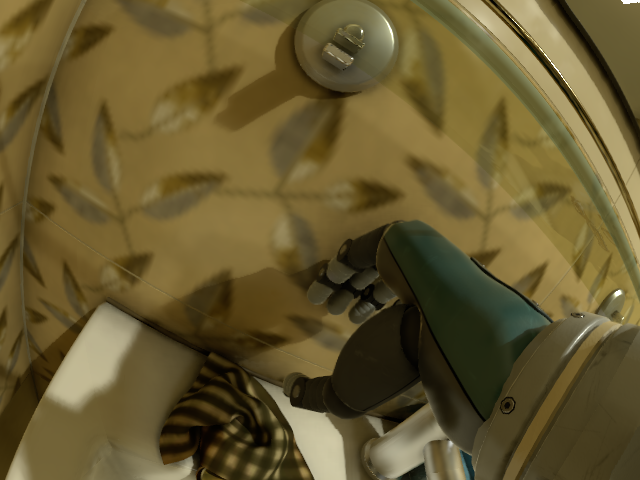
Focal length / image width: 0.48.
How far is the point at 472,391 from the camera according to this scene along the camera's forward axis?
0.062 metres

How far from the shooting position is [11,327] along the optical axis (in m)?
0.218

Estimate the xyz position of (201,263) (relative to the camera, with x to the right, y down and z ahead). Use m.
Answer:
(-0.089, 0.018, 0.220)

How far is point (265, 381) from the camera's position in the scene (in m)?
0.274

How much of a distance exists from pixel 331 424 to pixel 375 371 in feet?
0.725

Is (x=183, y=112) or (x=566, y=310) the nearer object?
(x=183, y=112)

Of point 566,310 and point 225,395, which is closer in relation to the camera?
point 225,395

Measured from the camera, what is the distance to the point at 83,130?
0.559 feet

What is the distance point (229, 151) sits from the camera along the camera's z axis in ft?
0.612

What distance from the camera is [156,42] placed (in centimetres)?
15.1

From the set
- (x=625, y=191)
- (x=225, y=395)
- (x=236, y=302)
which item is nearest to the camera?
(x=625, y=191)

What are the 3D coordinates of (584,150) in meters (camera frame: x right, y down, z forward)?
(0.228, -0.077, 0.190)

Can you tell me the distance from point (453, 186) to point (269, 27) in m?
0.161

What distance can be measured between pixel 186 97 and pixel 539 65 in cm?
25.0

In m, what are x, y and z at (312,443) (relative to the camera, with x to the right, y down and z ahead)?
(-0.007, 0.182, 0.236)

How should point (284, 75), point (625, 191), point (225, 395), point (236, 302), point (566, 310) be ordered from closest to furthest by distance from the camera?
1. point (625, 191)
2. point (284, 75)
3. point (225, 395)
4. point (236, 302)
5. point (566, 310)

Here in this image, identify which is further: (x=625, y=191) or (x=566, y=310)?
(x=566, y=310)

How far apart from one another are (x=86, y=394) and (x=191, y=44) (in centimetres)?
24.4

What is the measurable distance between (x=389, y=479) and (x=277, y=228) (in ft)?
0.838

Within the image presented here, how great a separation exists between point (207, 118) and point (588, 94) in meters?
0.299

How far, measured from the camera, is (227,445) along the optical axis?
0.560 feet

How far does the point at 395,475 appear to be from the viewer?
226 millimetres

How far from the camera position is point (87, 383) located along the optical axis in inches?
6.31
